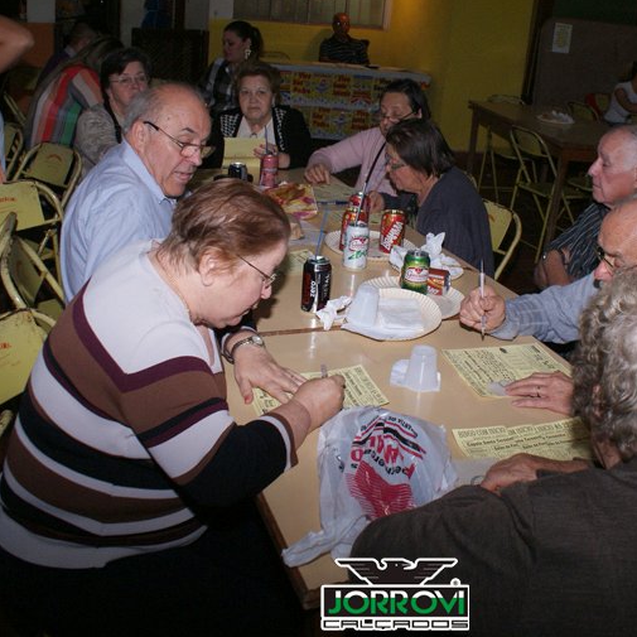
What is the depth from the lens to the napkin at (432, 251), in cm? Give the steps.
Edge pixels: (388, 257), (463, 269)
Physical size across the line of sight ≈ 21.3 cm
Size in the image = √((463 − 388)² + (269 − 257)²) = 76 px
Focal length ≈ 750 px
Distance = focal length × physical size / size in the image = 750 × 21.3 / 76 = 210.2 cm
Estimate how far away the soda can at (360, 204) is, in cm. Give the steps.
Edge pixels: (359, 191), (359, 221)
Physical size across the line of sight ≈ 9.6 cm
Size in the image = 221 − 191 = 30 px
Distance = focal length × physical size / size in the image = 750 × 9.6 / 30 = 240.0 cm
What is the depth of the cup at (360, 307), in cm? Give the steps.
Edge pixels: (364, 282), (364, 325)
Physical size across the line of sight ≈ 9.7 cm
Size in the image = 325 − 282 = 43 px
Distance = focal length × physical size / size in the image = 750 × 9.7 / 43 = 169.2 cm
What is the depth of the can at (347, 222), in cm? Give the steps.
Edge pixels: (359, 209), (338, 248)
Physical size across the line of sight ≈ 12.8 cm
Size in the image = √((359 − 338)² + (248 − 209)²) = 44 px
Distance = focal length × physical size / size in the image = 750 × 12.8 / 44 = 218.2 cm
